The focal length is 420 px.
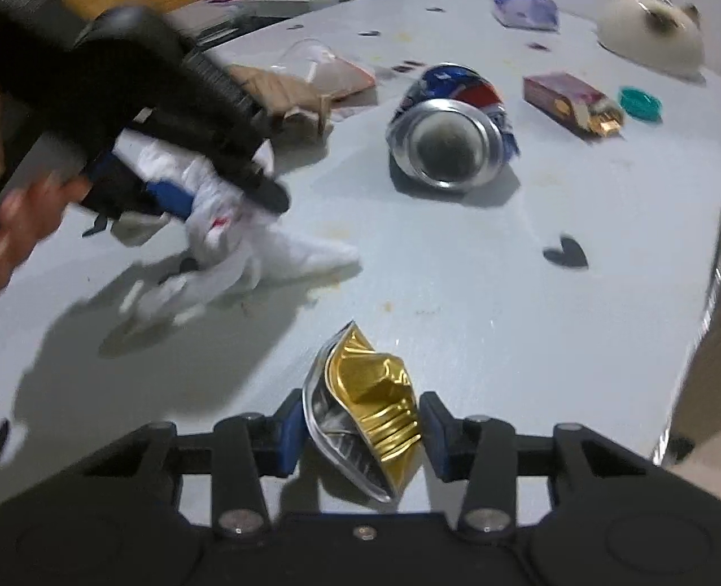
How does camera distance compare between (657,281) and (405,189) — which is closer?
(657,281)

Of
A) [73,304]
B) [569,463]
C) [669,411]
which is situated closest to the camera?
[569,463]

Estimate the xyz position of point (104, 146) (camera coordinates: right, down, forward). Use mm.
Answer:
(-102, -58, 138)

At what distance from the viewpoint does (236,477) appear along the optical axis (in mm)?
68

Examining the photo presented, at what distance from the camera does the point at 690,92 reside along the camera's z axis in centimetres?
38.3

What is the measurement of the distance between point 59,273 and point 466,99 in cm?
31.4

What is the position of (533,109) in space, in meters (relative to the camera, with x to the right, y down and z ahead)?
(0.155, -0.167, 0.332)

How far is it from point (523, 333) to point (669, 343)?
83 millimetres

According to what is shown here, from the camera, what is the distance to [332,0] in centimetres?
70.6

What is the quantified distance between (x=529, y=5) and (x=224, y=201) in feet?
1.883

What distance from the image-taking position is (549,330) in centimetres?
18.7

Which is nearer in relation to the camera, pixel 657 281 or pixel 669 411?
pixel 669 411

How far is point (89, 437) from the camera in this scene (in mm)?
169

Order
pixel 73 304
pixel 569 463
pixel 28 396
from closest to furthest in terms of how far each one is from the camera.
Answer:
1. pixel 569 463
2. pixel 28 396
3. pixel 73 304

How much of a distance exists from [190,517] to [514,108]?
0.381 m

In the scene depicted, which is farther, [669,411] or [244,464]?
[669,411]

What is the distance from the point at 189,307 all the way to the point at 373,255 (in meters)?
0.104

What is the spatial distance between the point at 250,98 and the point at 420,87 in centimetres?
17.0

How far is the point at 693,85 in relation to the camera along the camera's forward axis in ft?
1.313

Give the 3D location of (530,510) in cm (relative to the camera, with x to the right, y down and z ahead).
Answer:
(6.3, 8.1, 13.2)

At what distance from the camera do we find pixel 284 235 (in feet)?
0.704

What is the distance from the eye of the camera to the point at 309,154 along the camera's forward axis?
0.304 metres

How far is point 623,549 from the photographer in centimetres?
4.2
